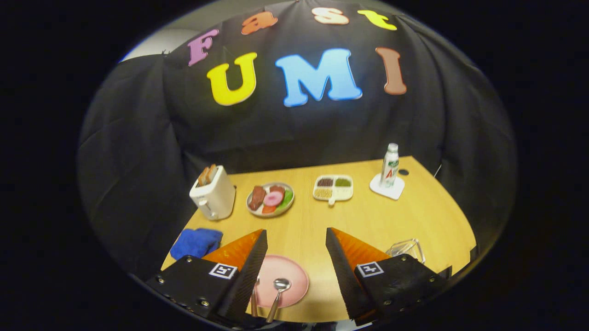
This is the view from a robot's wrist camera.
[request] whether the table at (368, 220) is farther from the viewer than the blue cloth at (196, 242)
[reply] Yes.
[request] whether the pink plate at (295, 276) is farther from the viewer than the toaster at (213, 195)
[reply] No.
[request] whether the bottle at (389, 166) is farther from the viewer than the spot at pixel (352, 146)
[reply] No.
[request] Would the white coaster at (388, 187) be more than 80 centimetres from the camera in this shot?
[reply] No.
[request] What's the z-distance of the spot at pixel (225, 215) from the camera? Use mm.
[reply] Seen from the camera, the spot at pixel (225, 215) lies at a depth of 509 millimetres.
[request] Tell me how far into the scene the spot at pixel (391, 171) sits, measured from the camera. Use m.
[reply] The distance from the camera to the spot at pixel (391, 171) is 0.507 metres.
